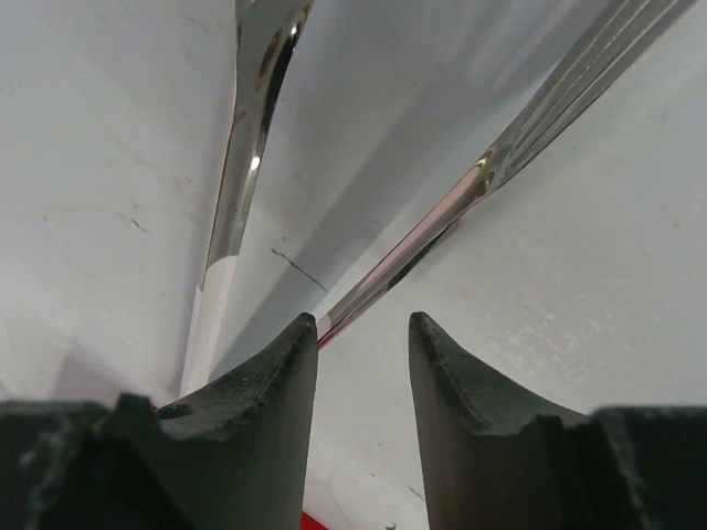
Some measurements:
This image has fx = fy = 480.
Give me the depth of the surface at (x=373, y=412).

Estimated at 21 cm.

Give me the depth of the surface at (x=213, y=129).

Estimated at 15 cm.

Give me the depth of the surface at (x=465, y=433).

Estimated at 7 cm.

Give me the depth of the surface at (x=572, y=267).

Estimated at 14 cm.

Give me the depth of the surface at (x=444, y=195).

Estimated at 14 cm.

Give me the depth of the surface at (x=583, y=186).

Estimated at 12 cm.

